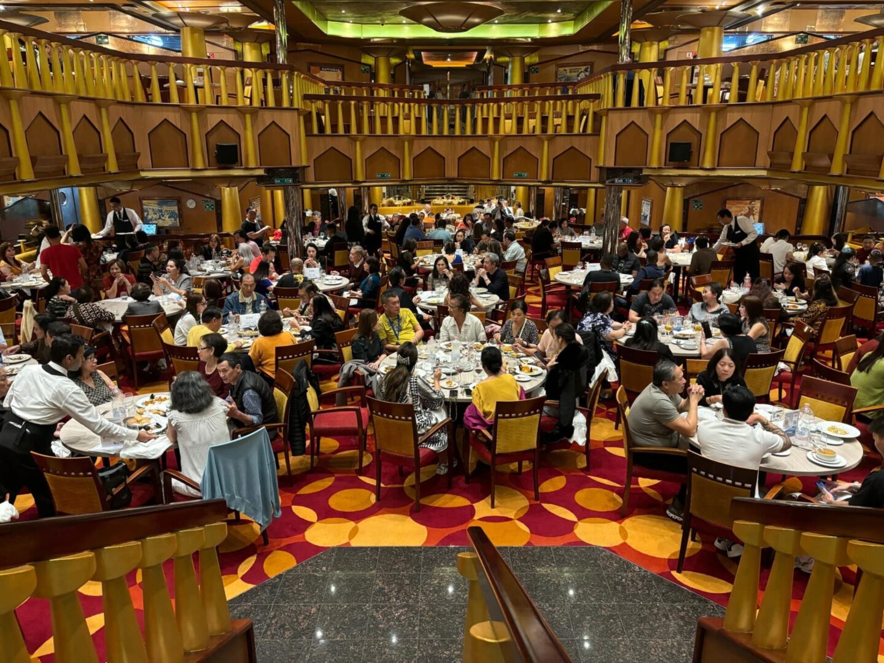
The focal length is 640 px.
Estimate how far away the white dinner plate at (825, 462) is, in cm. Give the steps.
Edge pixels: (806, 457), (847, 462)
Physical span: about 25.8 cm
Span in pixels = sqrt((847 - 806)^2 + (462 - 457)^2) = 41 px
Distance from the camera = focal length * physical span / span in pixels = 640 * 25.8 / 41 = 402.7 cm
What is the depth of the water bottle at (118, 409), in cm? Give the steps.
Edge pixels: (120, 389), (117, 424)
Physical span: about 26.0 cm
Span in pixels = sqrt((120 - 117)^2 + (424 - 389)^2) = 35 px
Distance from the camera = focal length * physical span / span in pixels = 640 * 26.0 / 35 = 475.4 cm
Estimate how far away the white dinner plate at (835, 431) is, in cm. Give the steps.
Edge pixels: (817, 423), (859, 435)
Physical span: about 29.5 cm
Span in pixels = sqrt((859 - 817)^2 + (435 - 423)^2) = 44 px
Distance from the camera = focal length * physical span / span in pixels = 640 * 29.5 / 44 = 429.1 cm
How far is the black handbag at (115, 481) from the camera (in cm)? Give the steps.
Edge pixels: (112, 466), (125, 507)
Physical span: about 28.7 cm
Span in pixels = sqrt((125 - 112)^2 + (507 - 466)^2) = 43 px
Distance from the camera = focal length * physical span / span in pixels = 640 * 28.7 / 43 = 427.2 cm
